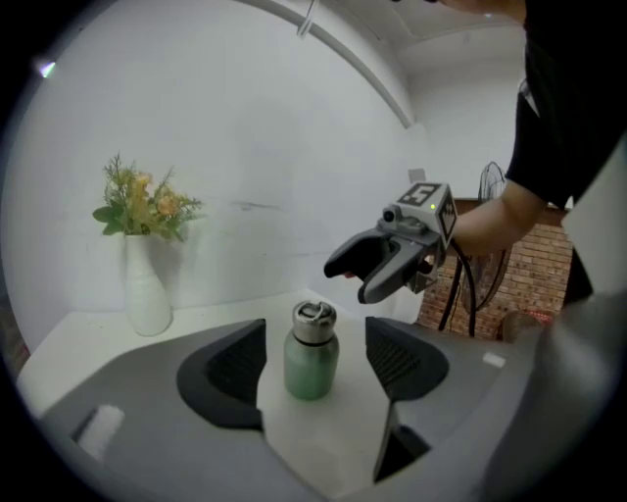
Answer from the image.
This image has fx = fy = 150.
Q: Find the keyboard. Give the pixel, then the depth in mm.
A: Not in this picture.
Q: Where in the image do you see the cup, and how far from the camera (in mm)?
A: (311, 353), 143mm
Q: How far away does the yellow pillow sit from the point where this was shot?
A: Not in this picture.
